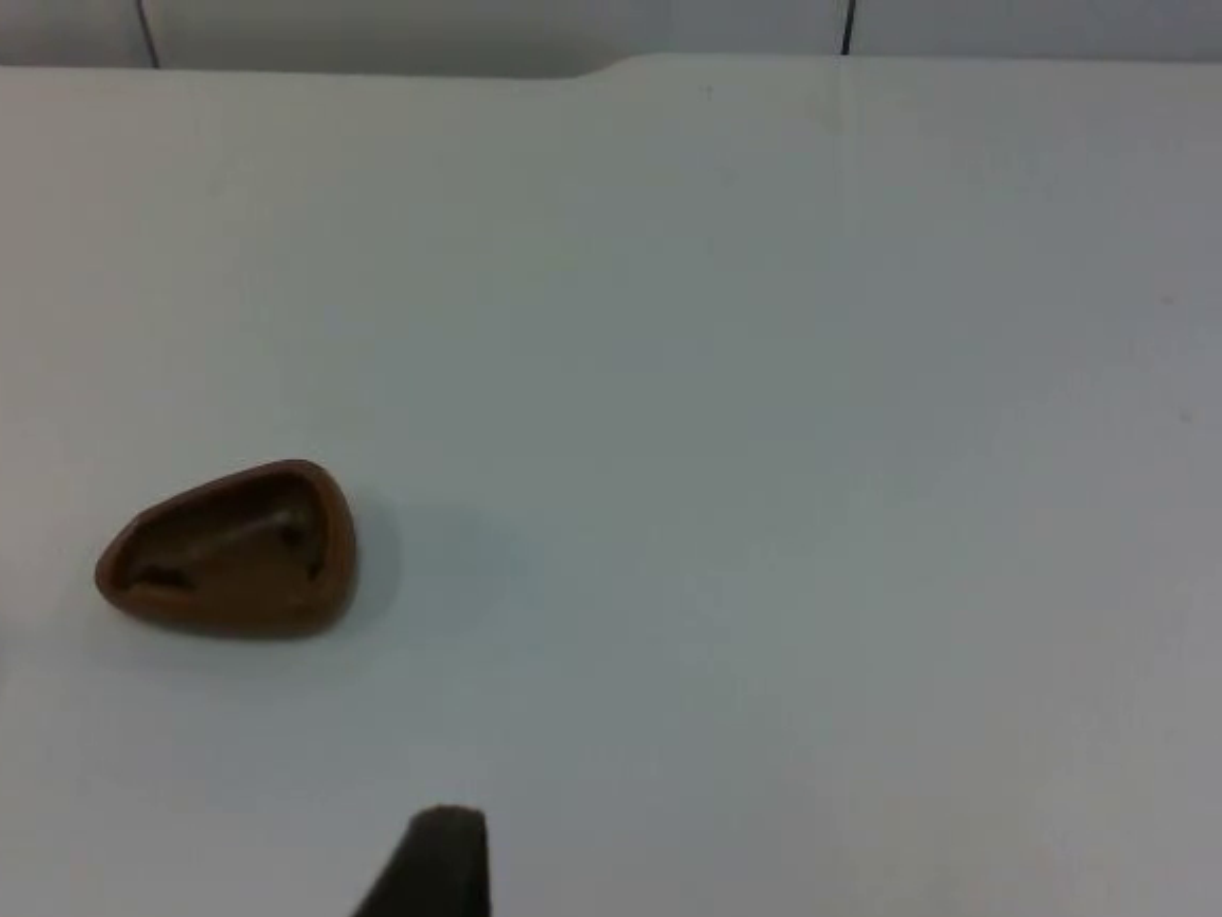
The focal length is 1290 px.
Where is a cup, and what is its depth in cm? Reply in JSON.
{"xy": [234, 551], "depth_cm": 50.0}
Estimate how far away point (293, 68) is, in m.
0.767
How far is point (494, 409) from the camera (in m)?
0.555
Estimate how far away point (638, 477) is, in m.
0.527
